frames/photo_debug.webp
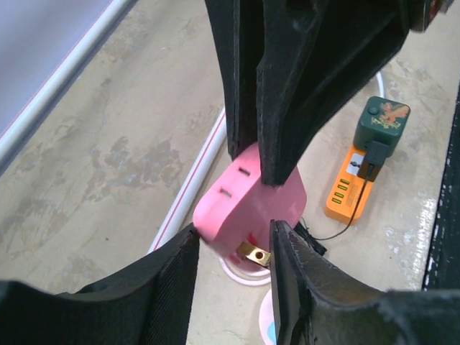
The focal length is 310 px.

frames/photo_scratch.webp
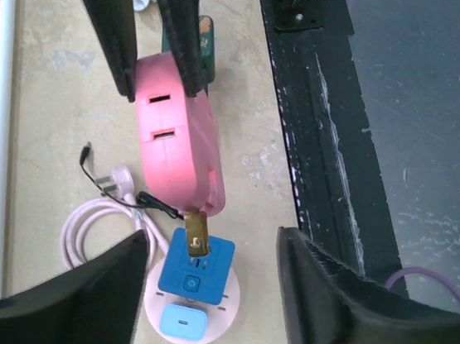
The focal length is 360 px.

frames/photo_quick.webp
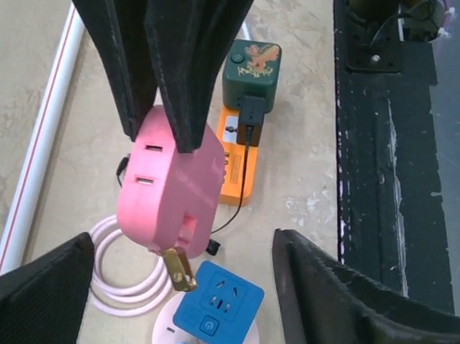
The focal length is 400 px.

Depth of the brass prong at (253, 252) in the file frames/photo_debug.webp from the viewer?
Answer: Approximately 14.8 cm.
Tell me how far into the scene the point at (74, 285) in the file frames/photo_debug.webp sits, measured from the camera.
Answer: 46.8 cm.
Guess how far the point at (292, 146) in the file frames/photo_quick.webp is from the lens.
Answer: I'd say 48.1 cm.
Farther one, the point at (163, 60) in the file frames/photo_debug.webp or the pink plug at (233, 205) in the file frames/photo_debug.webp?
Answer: The point at (163, 60) in the file frames/photo_debug.webp is further.
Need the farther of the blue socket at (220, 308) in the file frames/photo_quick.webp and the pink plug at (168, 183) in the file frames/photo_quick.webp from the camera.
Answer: Farther: the blue socket
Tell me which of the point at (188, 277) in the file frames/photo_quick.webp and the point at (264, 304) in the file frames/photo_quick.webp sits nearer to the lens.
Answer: The nearer one is the point at (188, 277) in the file frames/photo_quick.webp.
